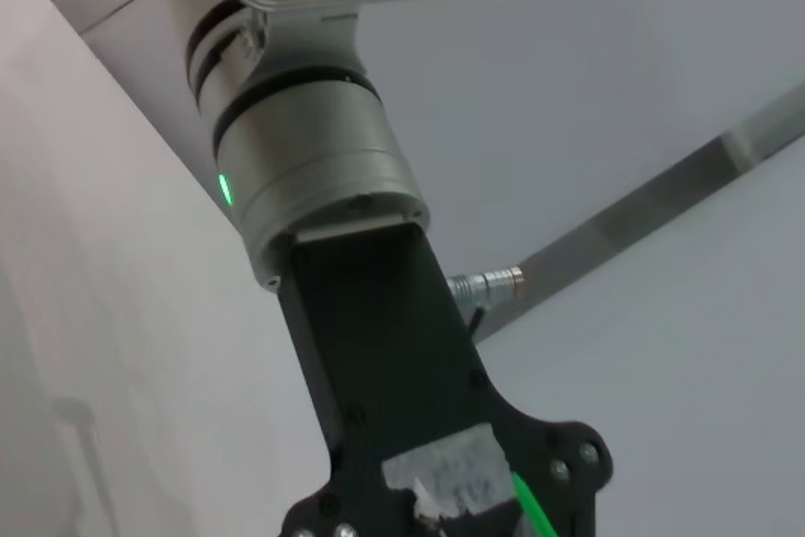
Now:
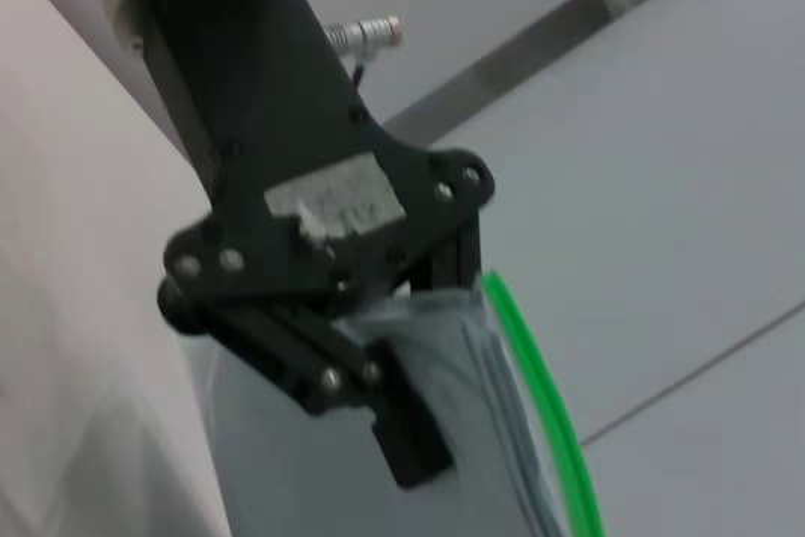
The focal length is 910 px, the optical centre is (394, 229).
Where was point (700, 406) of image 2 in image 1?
out of view
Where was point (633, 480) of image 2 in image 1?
out of view
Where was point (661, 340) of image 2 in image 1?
[804, 523]
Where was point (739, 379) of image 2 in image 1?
out of view
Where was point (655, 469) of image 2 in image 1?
out of view
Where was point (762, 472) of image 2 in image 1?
out of view
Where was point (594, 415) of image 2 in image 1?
out of view
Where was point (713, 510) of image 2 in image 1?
out of view
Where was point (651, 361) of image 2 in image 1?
out of view
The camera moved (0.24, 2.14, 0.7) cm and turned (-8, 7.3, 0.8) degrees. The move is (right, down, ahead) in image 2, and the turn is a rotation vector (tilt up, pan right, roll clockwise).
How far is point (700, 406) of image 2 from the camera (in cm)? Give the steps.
Match in image 1: out of view, so can't triangulate
Estimated depth ≈ 54.2 cm
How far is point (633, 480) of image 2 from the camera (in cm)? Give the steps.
Match in image 1: out of view, so can't triangulate
Estimated depth ≈ 52.8 cm
